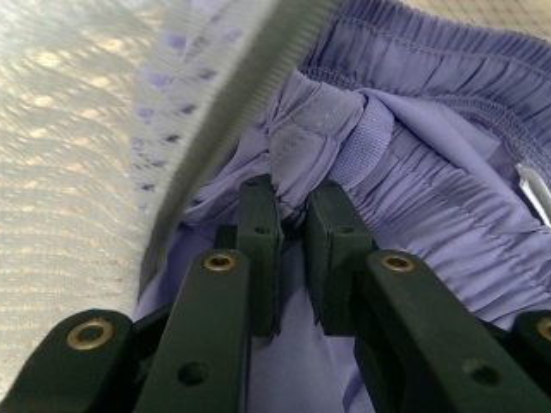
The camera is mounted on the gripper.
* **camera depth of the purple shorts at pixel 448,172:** 0.111 m.
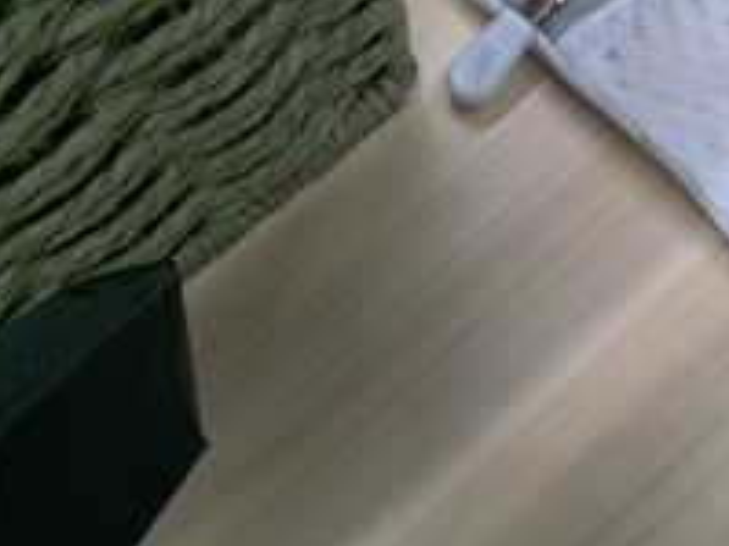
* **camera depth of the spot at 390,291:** 0.151 m.
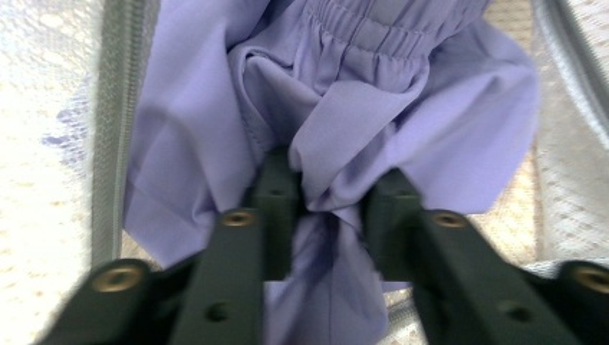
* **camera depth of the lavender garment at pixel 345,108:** 0.073 m.
